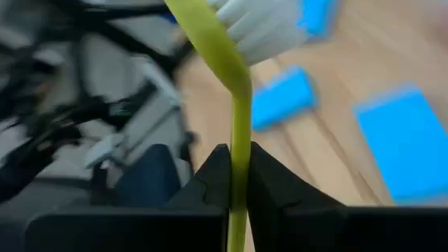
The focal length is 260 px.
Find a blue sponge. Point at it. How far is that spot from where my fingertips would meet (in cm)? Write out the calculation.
Where the fingertips would meet: pixel (232, 152), depth ≈ 10.9 cm
Blue sponge: pixel (418, 160), depth ≈ 23.2 cm
Forward = object depth − fingertip depth = 23.2 − 10.9 = 12.3 cm
Right of the fingertips ≈ 18.2 cm
Down from the fingertips ≈ 2.8 cm
Total distance = √(forward² + right² + down²) = √(12.3² + 18.2² + 2.8²) = 22.1 cm
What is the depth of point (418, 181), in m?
0.227
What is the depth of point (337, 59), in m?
0.350
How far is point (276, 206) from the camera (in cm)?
6.0
